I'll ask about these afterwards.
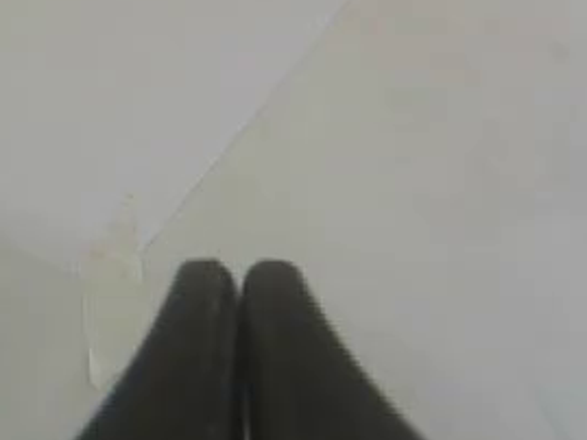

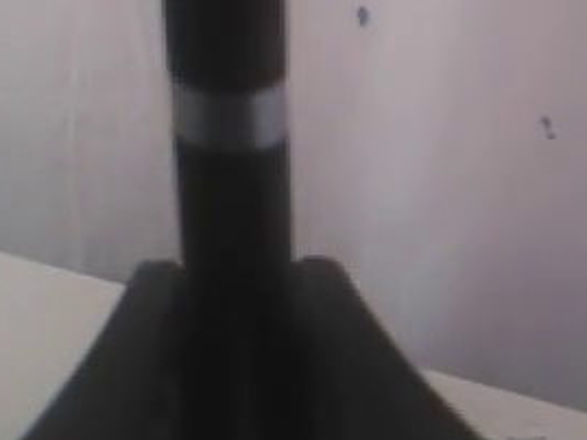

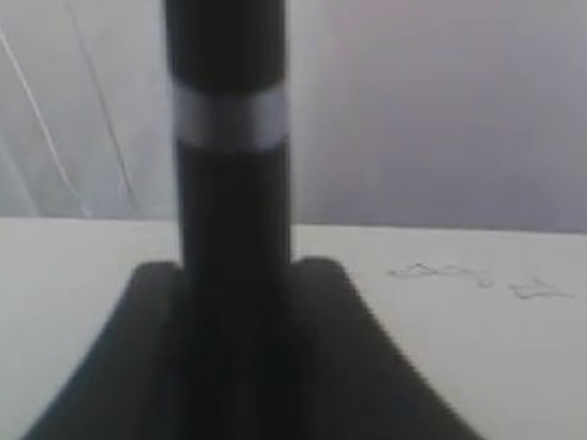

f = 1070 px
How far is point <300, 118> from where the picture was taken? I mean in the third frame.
That's 23.2 inches.

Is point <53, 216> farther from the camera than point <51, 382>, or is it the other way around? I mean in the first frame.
Point <53, 216> is the more distant one.

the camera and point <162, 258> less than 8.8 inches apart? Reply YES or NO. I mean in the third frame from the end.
NO

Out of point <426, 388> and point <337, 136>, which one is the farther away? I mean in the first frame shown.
point <337, 136>

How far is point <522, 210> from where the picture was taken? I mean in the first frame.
Around 13.9 inches.

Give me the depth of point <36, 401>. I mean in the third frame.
About 18.0 inches from the camera.

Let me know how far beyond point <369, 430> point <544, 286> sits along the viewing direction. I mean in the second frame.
About 19.9 inches further away.

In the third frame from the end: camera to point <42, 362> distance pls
The camera is 12.7 inches from point <42, 362>.

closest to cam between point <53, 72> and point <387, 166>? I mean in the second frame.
Point <387, 166> is the nearer one.

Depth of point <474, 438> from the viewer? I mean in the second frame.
Around 3.4 inches.

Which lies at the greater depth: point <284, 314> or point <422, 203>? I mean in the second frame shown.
I think point <422, 203>.

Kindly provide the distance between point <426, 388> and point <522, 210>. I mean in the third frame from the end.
I get 3.0 inches.

